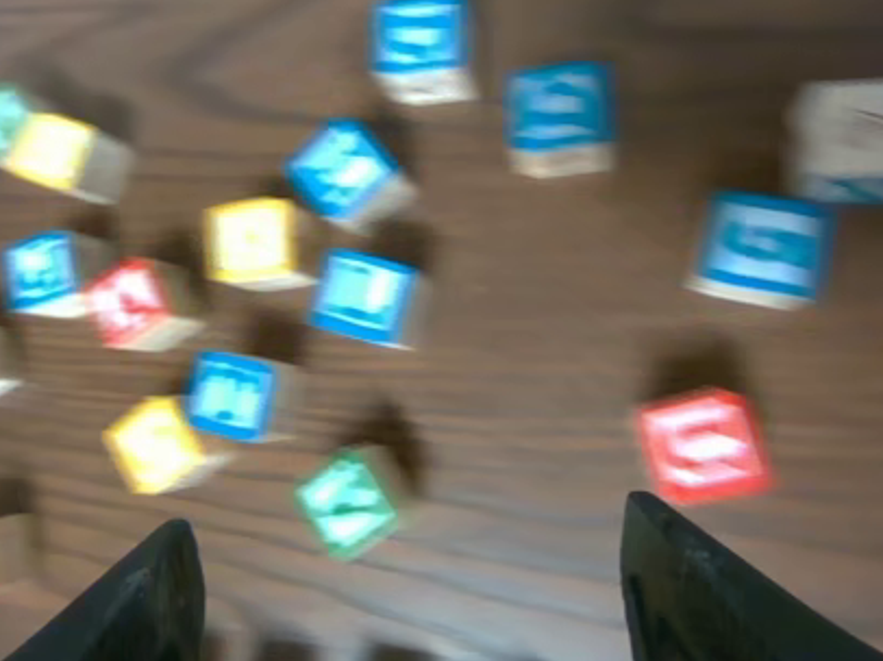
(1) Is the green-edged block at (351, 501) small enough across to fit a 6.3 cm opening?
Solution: Yes
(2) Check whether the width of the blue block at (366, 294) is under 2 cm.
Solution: No
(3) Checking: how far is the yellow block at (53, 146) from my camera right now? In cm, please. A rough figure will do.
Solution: Roughly 31 cm.
